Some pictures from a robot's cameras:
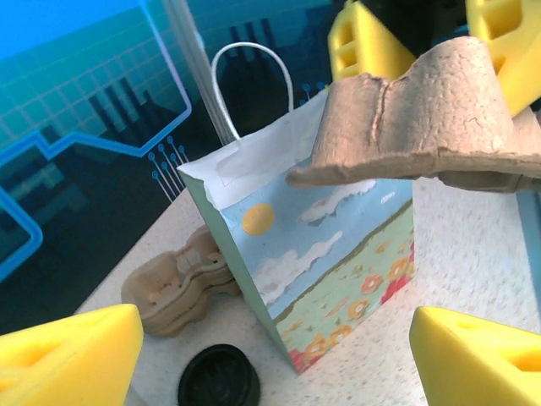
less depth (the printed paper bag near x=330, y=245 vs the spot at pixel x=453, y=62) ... spot at pixel x=453, y=62
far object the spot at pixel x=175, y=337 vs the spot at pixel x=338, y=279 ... spot at pixel x=175, y=337
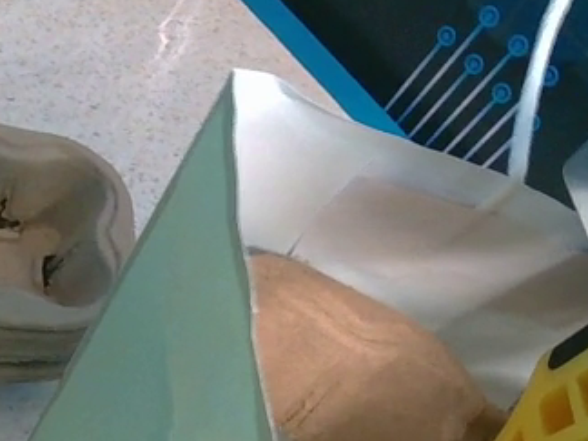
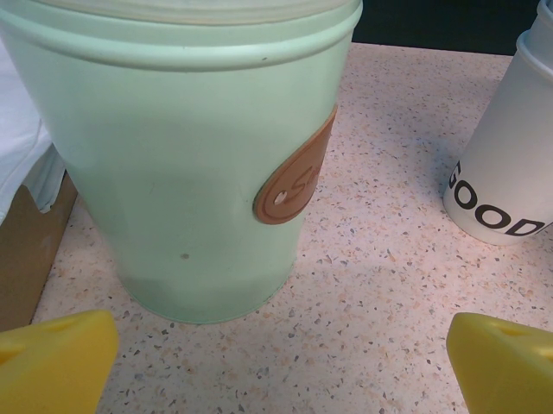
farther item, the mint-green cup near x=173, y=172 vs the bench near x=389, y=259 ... bench
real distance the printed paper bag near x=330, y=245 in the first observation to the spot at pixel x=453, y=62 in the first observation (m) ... 0.249
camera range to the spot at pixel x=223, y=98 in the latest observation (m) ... 0.078
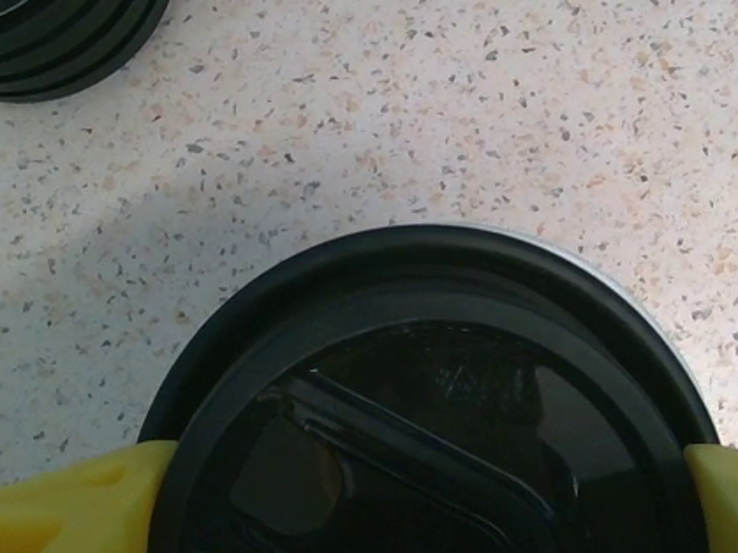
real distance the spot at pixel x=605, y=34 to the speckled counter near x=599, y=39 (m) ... 0.003
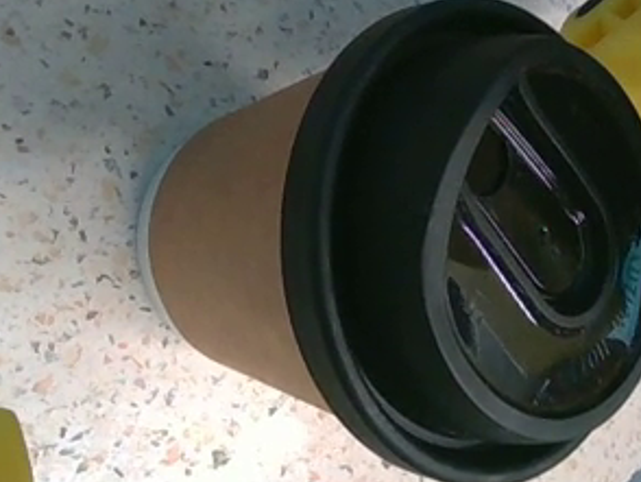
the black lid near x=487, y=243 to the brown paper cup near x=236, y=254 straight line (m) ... 0.048
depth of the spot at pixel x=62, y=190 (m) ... 0.201
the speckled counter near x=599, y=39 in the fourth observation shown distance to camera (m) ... 0.210
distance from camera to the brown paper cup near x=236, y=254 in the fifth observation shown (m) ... 0.158
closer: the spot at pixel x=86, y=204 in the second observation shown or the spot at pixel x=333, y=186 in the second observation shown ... spot at pixel x=333, y=186 in the second observation shown
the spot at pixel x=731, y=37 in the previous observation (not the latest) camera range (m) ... 0.207
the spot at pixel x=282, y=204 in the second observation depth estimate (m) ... 0.179
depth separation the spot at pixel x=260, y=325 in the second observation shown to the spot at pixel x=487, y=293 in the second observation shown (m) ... 0.032
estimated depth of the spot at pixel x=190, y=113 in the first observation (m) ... 0.868
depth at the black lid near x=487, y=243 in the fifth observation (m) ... 0.136
